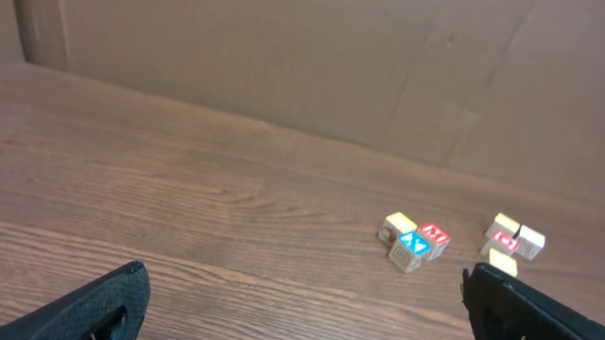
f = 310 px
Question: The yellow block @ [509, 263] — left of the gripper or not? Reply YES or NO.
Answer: NO

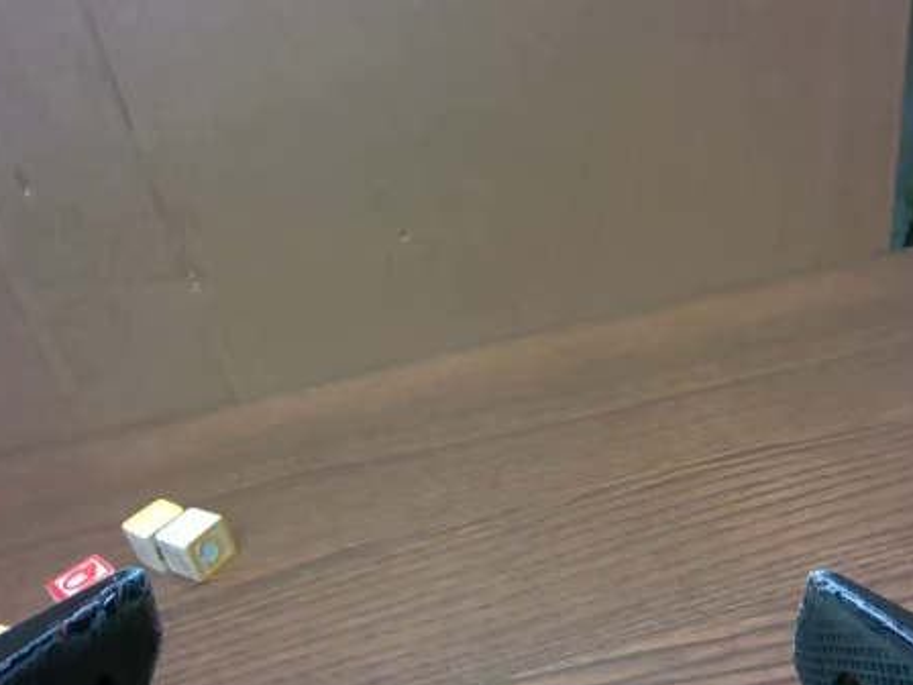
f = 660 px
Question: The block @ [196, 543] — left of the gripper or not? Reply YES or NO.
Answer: YES

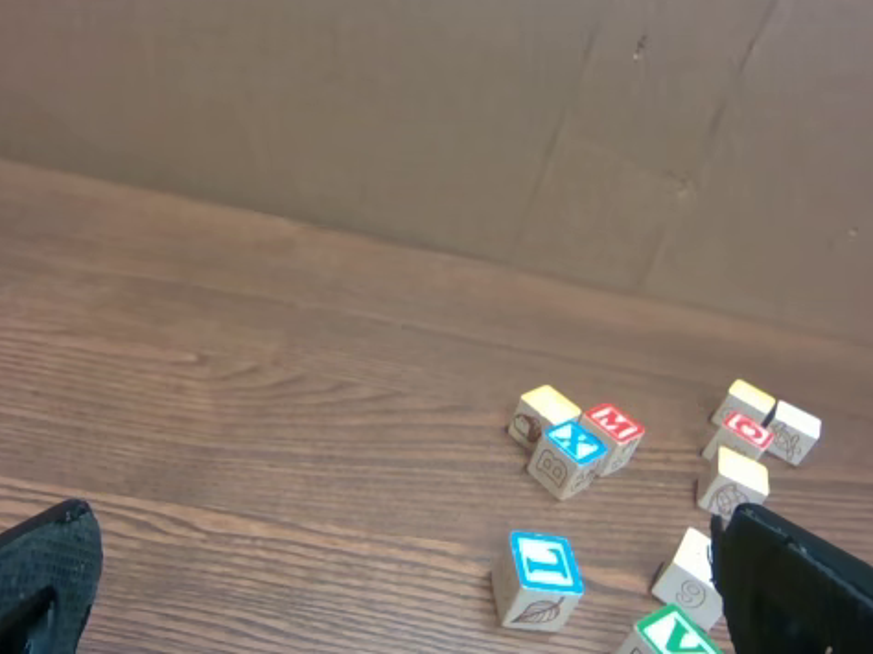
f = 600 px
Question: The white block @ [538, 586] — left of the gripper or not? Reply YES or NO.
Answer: NO

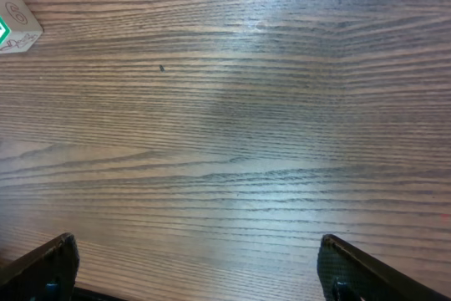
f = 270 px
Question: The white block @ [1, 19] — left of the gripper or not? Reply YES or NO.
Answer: YES

